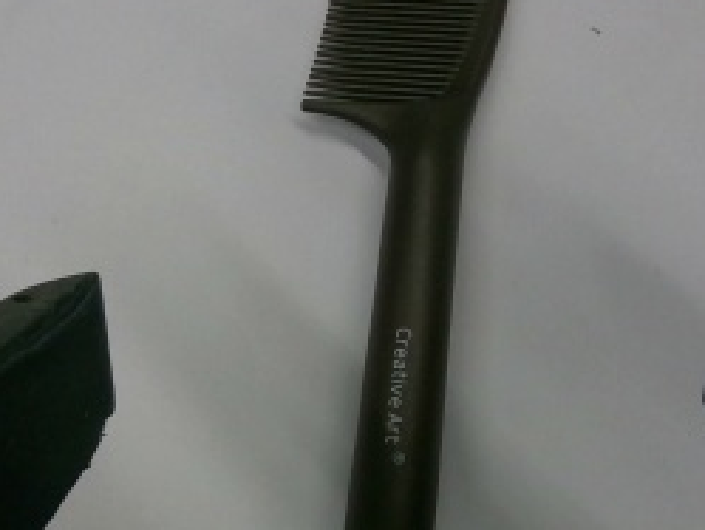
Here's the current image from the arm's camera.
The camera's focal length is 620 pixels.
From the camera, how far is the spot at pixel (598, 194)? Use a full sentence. The spot at pixel (598, 194) sits 165mm from the camera.
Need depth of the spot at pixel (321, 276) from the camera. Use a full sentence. The distance from the camera to the spot at pixel (321, 276) is 160mm.
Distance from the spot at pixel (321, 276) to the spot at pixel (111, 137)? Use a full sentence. A string stretched from the spot at pixel (111, 137) to the spot at pixel (321, 276) would measure 72mm.
